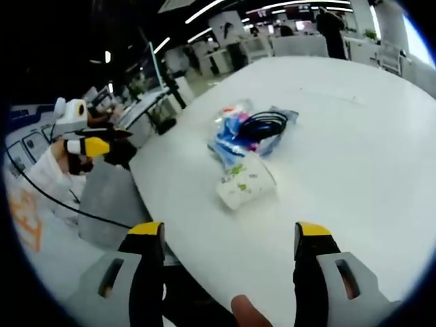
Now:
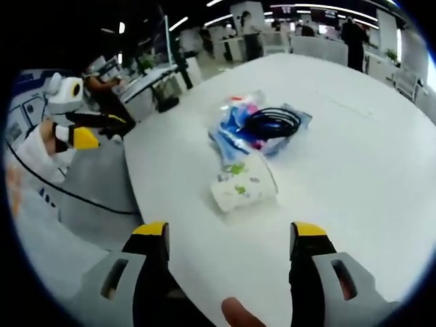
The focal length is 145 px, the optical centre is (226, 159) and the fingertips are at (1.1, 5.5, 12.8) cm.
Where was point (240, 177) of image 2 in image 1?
[240, 176]
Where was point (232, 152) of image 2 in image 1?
[231, 158]
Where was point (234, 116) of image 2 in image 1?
[228, 126]
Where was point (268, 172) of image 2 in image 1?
[265, 169]
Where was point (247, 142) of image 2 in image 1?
[243, 147]
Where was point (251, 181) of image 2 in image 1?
[250, 177]
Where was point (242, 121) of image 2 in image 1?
[236, 129]
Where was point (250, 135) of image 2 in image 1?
[245, 140]
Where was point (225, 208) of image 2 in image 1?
[232, 206]
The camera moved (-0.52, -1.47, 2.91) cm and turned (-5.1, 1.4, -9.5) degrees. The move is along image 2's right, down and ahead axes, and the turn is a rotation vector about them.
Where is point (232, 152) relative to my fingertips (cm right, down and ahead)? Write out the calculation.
In image 1: (231, 158)
Lens distortion: small
With the camera's turn undone = (231, 158) rotated by (5.1, -1.4, 9.5) degrees = (229, 146)
Disparity in y = 146 - 152 = -6 px, too small to triangulate
Depth by eye ≈ 27.3 cm
Right of the camera = (x - centre x) · depth / focal length = (232 - 226) · 27.3 / 145 = 1.1 cm
Down from the camera = (y - centre y) · depth / focal length = (152 - 159) · 27.3 / 145 = -1.3 cm
Offset = (right, down, depth) - fingertips = (1.1, -1.3, 27.3) - (1.1, 5.5, 12.8) = (0.0, -6.8, 14.5) cm
Between the fingers? no
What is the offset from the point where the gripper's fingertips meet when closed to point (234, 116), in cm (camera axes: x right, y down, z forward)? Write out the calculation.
In image 1: (228, 126)
Lens distortion: small
With the camera's turn undone = (228, 126) rotated by (5.1, -1.4, 9.5) degrees = (231, 113)
Disparity in x = 231 - 234 = -3 px, too small to triangulate
Depth by eye ≈ 30.4 cm
Right of the camera ≈ 1.8 cm
Down from the camera ≈ -9.2 cm
Offset = (right, down, depth) - fingertips = (1.8, -9.2, 30.4) - (1.1, 5.5, 12.8) = (0.7, -14.7, 17.6) cm
Between the fingers? no
